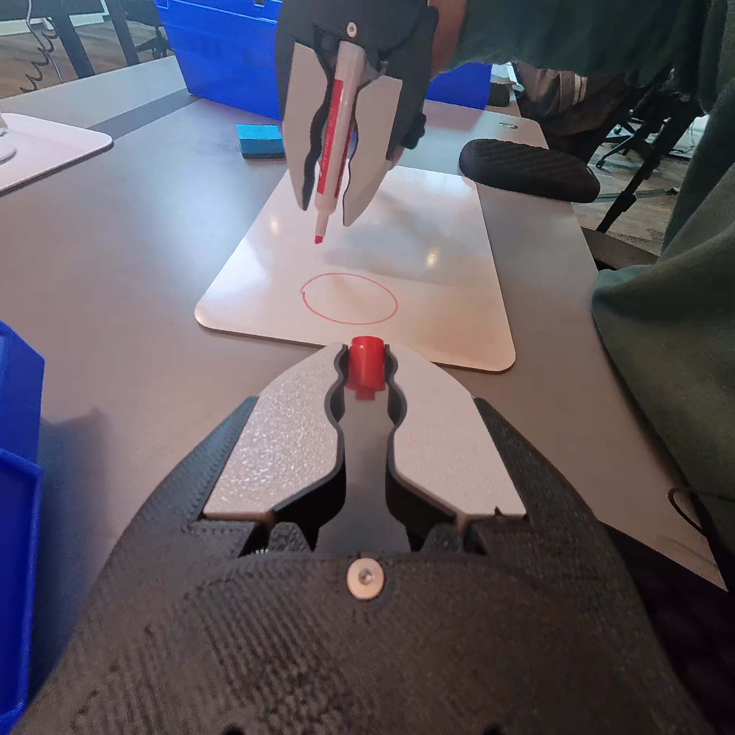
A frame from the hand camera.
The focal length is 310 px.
Question: Camera distance of the whiteboard at x=457, y=318 (cm)?
Answer: 24 cm

Question: How much extra distance from the camera does the blue eraser at x=260, y=140 have compared with the surface at x=719, y=485 (cm)?
Answer: 21 cm

Question: Compute the depth of the surface at x=64, y=98 in camera coordinates. Measure in cm.
Answer: 43 cm

Question: How far from the camera would you say the red circle at x=349, y=298 is (cm)?
Answer: 24 cm

